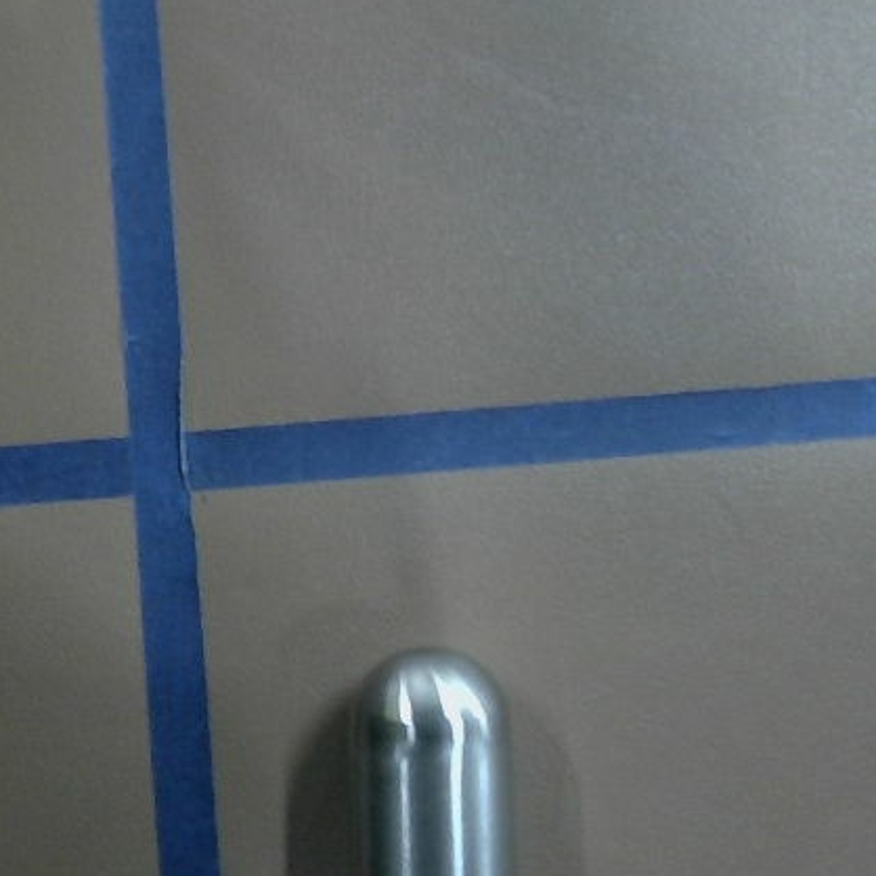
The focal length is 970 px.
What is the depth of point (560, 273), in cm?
16.2
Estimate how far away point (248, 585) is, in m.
0.160
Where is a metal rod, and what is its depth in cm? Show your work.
Position in the image: (434, 753)
Endpoints: (360, 810), (507, 805)
Span in pixels = √((507 - 360)² + (810 - 805)²) = 147 px
Physical span ≈ 2.3 cm
Distance from the camera = focal length × physical span / span in pixels = 970 × 2.3 / 147 = 15.2 cm
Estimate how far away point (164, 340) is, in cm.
16.2
